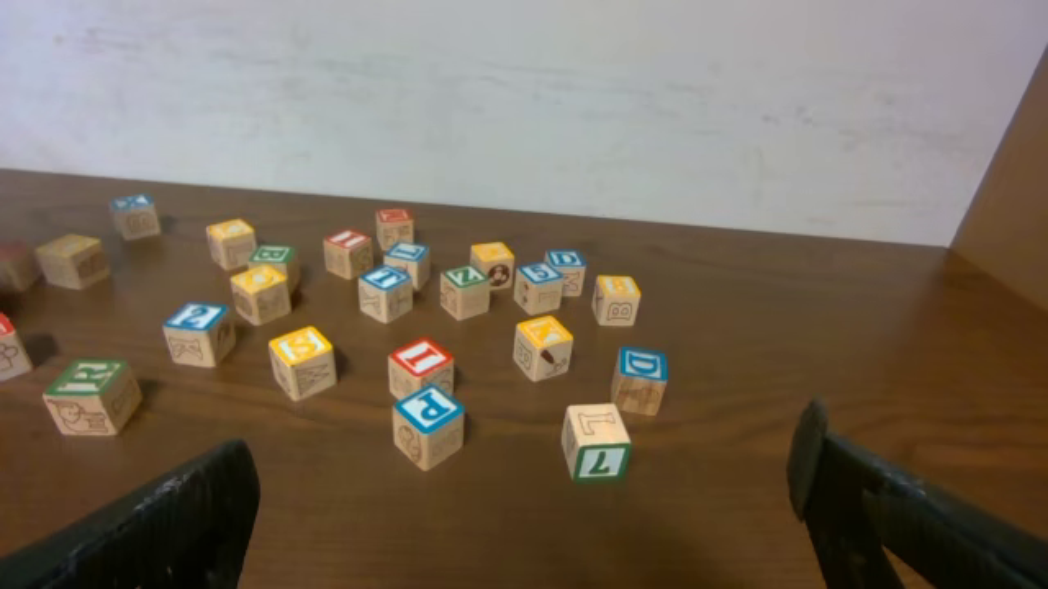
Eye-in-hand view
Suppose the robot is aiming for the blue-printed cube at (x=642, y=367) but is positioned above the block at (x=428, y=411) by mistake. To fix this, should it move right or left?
Right
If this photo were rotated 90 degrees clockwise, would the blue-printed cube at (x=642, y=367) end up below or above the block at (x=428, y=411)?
Below
